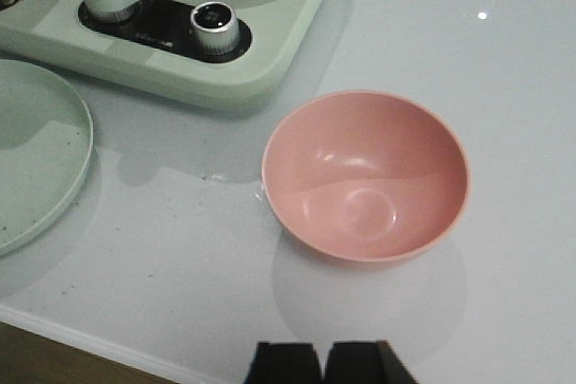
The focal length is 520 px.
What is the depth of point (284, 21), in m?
0.396
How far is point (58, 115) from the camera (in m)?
0.415
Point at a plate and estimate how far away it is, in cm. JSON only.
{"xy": [36, 131], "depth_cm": 40.8}
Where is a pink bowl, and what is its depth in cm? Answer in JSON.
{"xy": [366, 174], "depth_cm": 38.9}
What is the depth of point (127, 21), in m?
0.388
